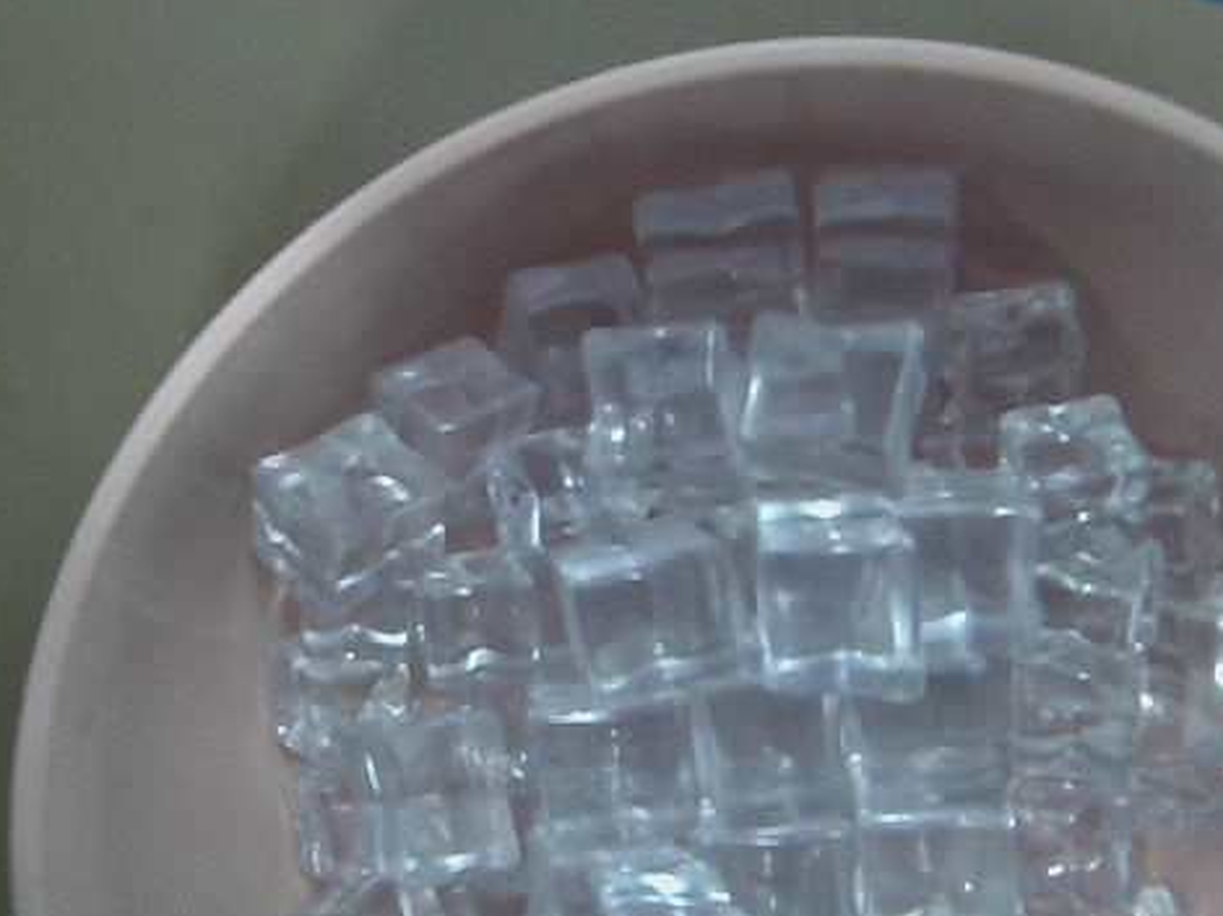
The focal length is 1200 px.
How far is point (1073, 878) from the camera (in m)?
0.197
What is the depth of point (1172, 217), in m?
0.160
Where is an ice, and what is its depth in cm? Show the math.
Position in the image: (833, 394)
Edge pixels: (741, 399), (918, 407)
Size in the image = √((918 − 741)² + (407 − 399)²) = 177 px
True size ≈ 2.7 cm
Distance = focal length × true size ÷ size in the image = 1200 × 2.7 ÷ 177 = 18.3 cm
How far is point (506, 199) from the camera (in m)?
0.162
